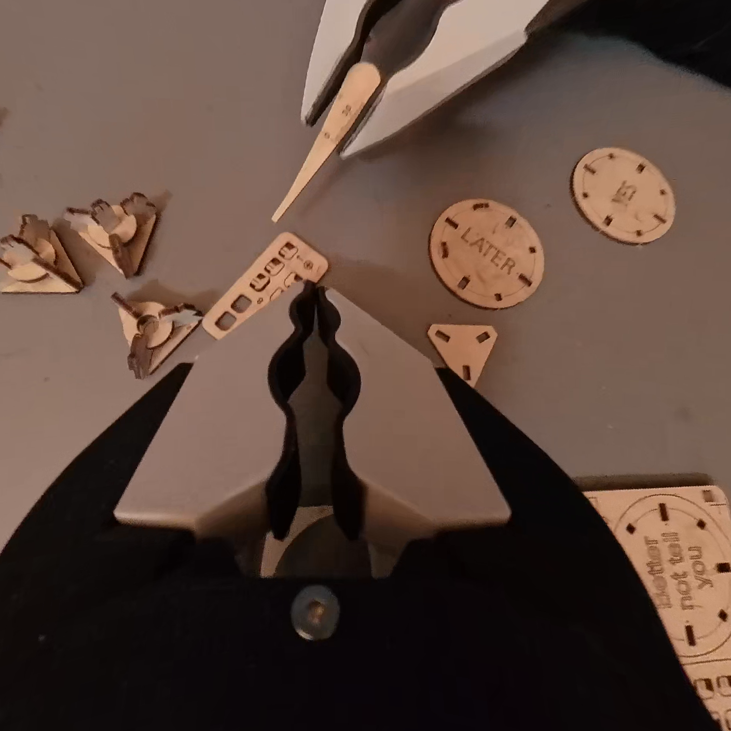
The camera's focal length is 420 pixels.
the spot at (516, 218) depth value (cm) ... 19.5
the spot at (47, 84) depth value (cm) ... 15.8
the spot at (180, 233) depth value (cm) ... 16.0
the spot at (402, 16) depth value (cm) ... 20.8
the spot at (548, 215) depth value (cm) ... 20.2
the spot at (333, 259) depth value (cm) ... 17.4
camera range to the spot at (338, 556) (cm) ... 15.0
